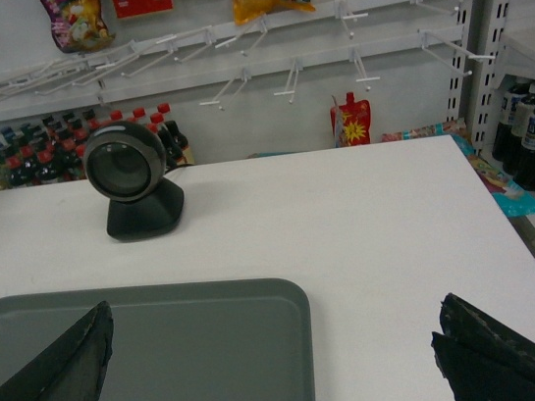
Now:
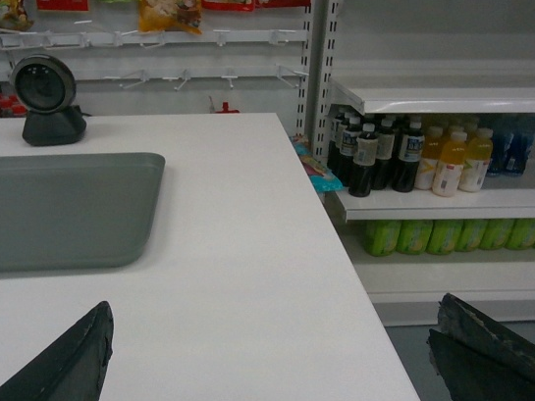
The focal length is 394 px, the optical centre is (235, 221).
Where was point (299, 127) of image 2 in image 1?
[452, 109]
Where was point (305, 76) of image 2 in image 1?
[463, 39]
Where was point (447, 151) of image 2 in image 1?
out of view
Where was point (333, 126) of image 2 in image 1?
[505, 104]
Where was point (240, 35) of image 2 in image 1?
[368, 0]
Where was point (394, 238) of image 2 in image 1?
out of view
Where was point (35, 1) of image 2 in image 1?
[114, 9]
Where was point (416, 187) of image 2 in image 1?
out of view
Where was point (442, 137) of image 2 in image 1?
out of view
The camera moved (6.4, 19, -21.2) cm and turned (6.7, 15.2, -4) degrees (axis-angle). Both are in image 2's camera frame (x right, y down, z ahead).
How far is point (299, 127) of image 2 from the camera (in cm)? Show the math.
In image 1: (452, 109)
Lens distortion: small
Corrected for the turn = (452, 109) rotated by (-6.7, -15.2, 4) degrees = (332, 176)
Parallax in y = 176 - 127 = 49 px
Pixels from centre = 176 - 221 = -45 px
Depth = (focal length * move down - pixels from centre * move ahead) / parallax = (394 * 19 - (-45) * (-21.2)) / 49 = (7486 - 954) / 49 = 6532 / 49 = 133.3 cm
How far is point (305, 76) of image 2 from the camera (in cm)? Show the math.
In image 1: (463, 39)
Lens distortion: small
Corrected for the turn = (463, 39) rotated by (-6.7, -15.2, 4) degrees = (342, 119)
Parallax in y = 119 - 76 = 43 px
Pixels from centre = 119 - 221 = -102 px
Depth = (focal length * move down - pixels from centre * move ahead) / parallax = (394 * 19 - (-102) * (-21.2)) / 43 = (7486 - 2162.4) / 43 = 5323.6 / 43 = 123.8 cm
